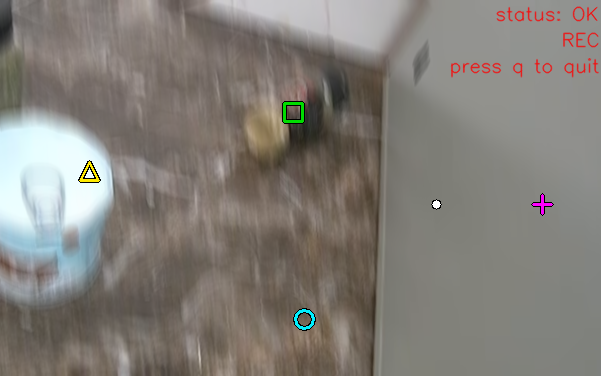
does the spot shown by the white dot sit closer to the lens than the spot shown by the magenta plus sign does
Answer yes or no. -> no
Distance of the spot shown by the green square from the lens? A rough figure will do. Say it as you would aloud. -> four hundred thirty-eight millimetres
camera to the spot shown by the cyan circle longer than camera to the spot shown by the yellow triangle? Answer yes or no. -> yes
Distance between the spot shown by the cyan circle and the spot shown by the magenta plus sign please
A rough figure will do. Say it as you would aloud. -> one hundred sixty-six millimetres
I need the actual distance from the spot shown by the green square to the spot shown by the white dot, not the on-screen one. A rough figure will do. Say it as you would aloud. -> one hundred thirty-four millimetres
